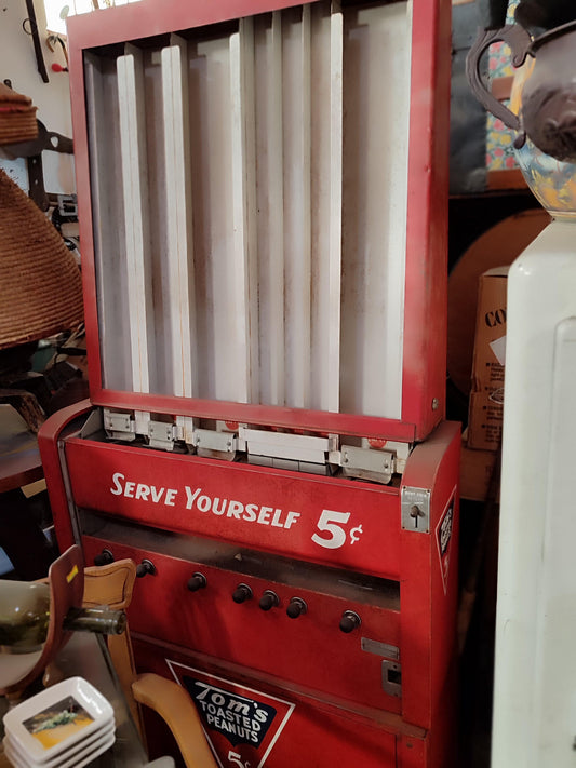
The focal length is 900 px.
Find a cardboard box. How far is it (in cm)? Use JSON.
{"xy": [487, 362], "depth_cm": 201.8}
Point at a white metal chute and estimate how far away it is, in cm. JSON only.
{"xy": [242, 213], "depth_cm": 163.6}
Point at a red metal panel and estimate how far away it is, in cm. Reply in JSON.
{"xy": [241, 504], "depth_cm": 165.7}
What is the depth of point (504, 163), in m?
2.172
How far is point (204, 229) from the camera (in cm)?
172.6
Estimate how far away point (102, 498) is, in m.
1.815
